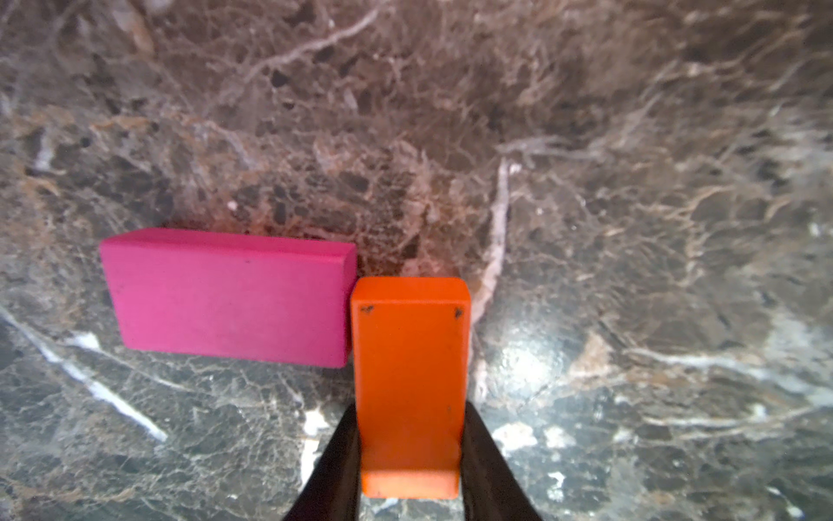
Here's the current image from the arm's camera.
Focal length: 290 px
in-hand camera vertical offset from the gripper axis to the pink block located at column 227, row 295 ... Up: 47 millimeters
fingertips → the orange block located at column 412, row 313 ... 45 millimeters
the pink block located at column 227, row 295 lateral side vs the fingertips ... Left
